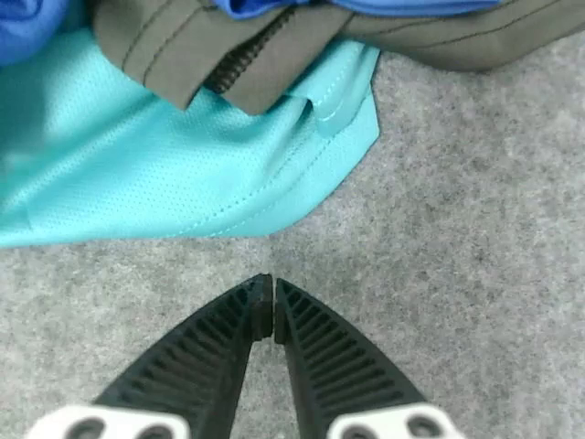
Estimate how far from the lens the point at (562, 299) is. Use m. 0.140 m.
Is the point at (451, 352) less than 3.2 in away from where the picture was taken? No.
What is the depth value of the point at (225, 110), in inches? 4.9 in.
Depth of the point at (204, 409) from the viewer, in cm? 7.7 cm.
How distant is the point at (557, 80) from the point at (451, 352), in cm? 10.2 cm.
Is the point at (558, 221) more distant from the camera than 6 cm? Yes.
